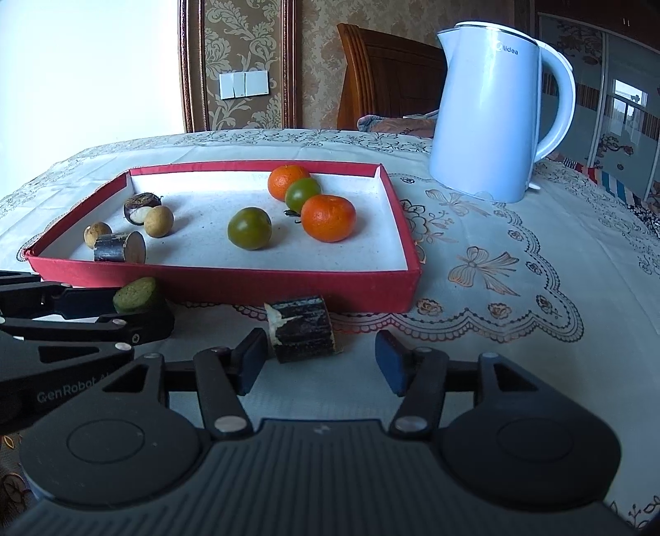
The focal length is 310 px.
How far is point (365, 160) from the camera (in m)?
0.441
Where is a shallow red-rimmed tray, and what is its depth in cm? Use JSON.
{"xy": [356, 261], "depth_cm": 23.2}
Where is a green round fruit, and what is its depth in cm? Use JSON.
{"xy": [303, 189], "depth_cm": 26.8}
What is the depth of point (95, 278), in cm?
18.2
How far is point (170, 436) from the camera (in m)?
0.048
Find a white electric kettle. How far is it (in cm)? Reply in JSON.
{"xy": [486, 149], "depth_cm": 32.4}
